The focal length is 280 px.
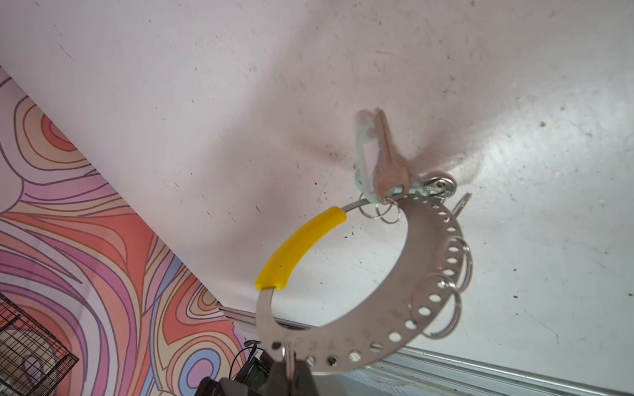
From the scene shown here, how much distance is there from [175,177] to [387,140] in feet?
1.044

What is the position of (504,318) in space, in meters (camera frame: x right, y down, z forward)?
(0.143, 0.089, 0.229)

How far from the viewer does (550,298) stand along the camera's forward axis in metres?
0.198

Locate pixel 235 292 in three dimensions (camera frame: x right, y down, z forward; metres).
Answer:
(-0.176, 0.189, 0.566)

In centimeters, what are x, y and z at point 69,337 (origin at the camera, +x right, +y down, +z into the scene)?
(-52.8, 27.8, 52.3)

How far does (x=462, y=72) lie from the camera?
0.148 meters

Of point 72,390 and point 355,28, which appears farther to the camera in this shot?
point 72,390

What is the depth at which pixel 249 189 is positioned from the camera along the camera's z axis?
1.002 ft

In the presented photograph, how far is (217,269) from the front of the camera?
53.8 cm

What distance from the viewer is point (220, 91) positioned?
0.238m

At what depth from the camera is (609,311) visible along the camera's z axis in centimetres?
18.4

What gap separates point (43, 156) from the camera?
55.1 centimetres

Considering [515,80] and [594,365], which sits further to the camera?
[594,365]

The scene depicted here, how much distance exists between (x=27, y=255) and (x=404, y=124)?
0.741m

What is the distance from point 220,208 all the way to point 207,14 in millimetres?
223

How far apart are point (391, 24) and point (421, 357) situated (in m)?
0.321

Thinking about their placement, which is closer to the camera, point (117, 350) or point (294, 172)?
point (294, 172)

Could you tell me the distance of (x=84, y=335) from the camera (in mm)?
540

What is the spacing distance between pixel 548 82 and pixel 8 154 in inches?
32.71

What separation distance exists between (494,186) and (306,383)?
151 mm

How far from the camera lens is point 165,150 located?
352mm

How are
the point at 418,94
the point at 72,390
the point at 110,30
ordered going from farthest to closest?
the point at 72,390 > the point at 110,30 > the point at 418,94

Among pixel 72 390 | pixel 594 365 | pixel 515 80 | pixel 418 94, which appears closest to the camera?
pixel 515 80
